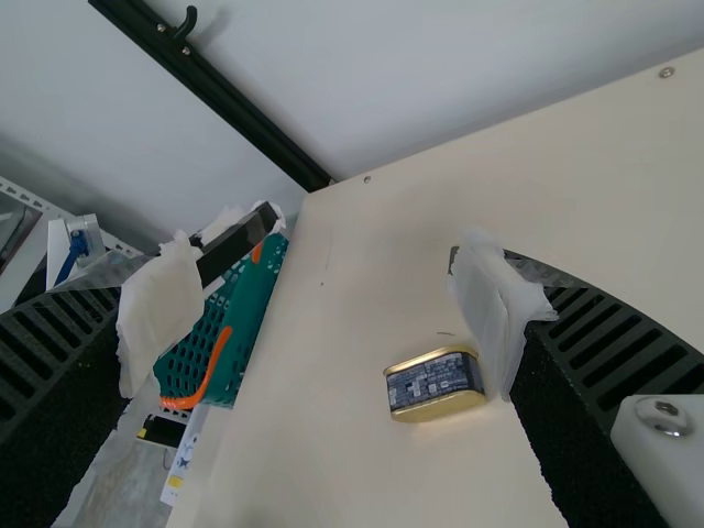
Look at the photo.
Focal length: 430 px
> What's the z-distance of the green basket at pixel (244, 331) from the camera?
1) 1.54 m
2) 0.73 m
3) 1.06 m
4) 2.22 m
2
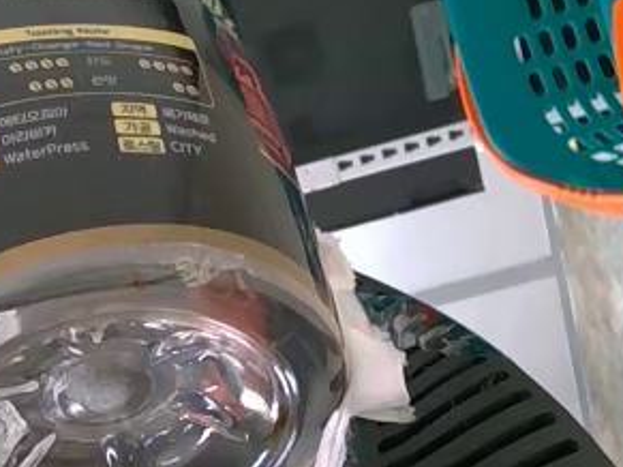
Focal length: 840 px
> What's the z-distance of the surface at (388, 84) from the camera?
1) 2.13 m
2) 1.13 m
2
